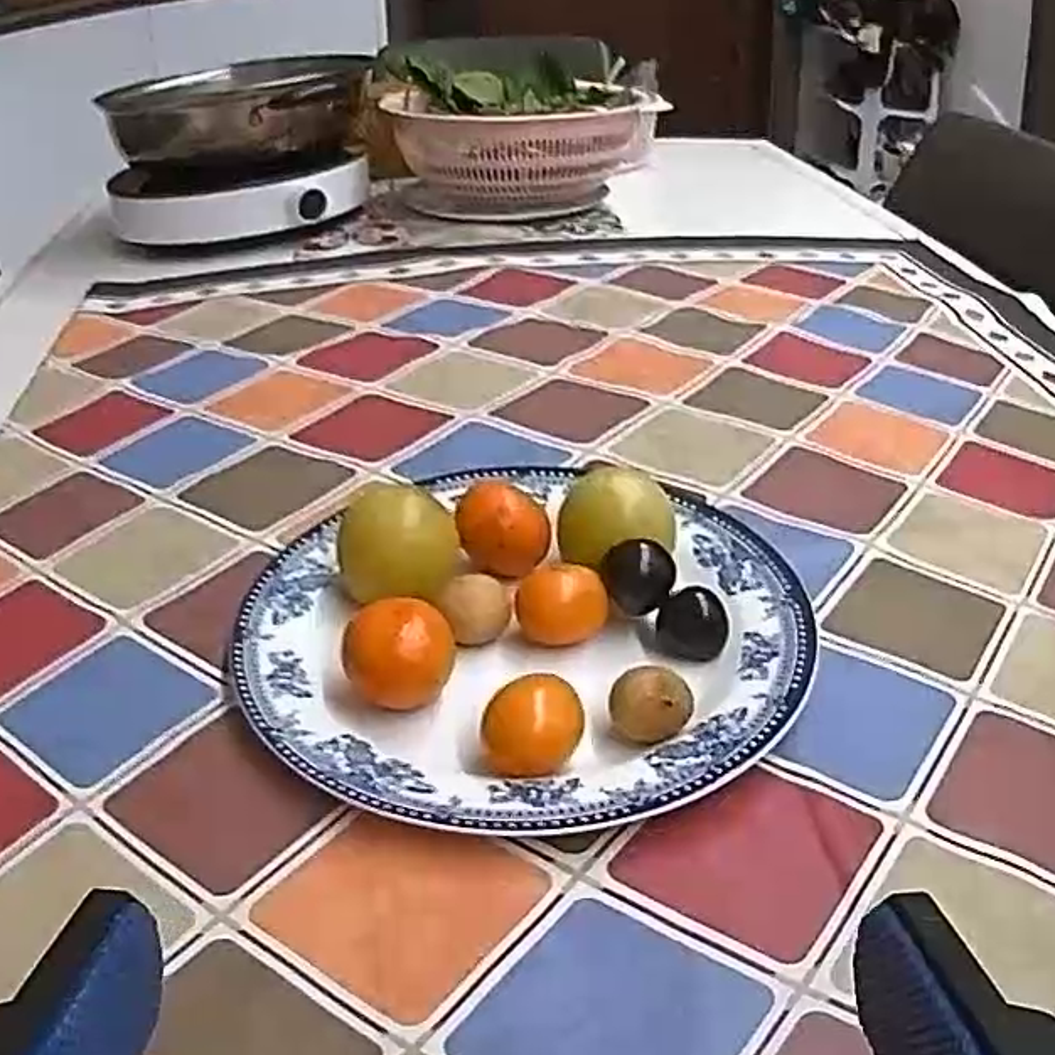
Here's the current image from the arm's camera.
Planning a pinch grasp on the orange fruit at <393, 644>: how wide is it? Round it.
The orange fruit at <393, 644>: about 4 cm.
Estimate depth: the orange fruit at <393, 644>. Round it.
I'd say 35 cm.
Is it the tan round fruit at <477, 605> or the steel pot that's farther from the camera?
The steel pot, I'd say.
Depth estimate for the blue-and-white plate, please. Round it.
Estimated at 33 cm.
